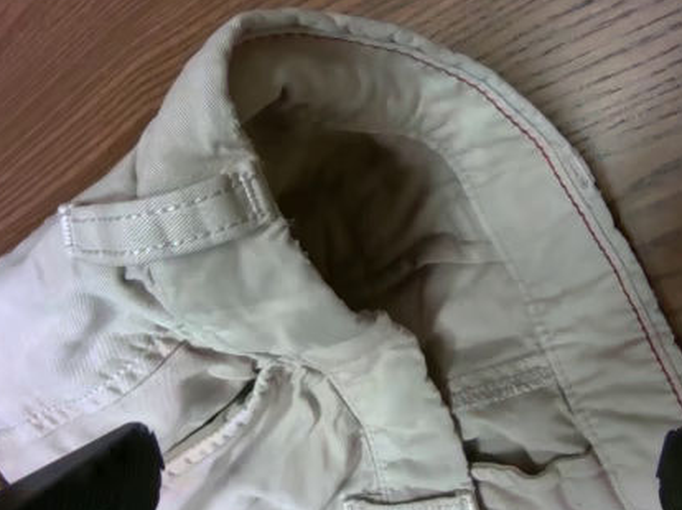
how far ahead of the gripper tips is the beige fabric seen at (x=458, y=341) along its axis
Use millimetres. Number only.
77
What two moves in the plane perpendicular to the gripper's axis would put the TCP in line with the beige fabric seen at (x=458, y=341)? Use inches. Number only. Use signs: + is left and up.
[-0.6, -1.1]
